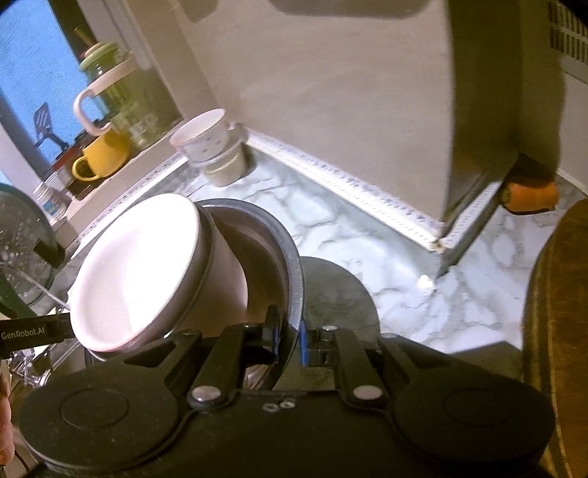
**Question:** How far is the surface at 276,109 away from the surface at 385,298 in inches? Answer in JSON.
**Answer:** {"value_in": 10.7}

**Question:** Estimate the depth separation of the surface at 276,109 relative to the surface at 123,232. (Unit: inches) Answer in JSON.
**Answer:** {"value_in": 7.2}

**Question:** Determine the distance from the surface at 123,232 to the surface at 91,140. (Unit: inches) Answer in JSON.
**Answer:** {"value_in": 16.3}

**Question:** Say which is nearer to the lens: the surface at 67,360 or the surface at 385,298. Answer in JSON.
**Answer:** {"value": "surface at 385,298"}

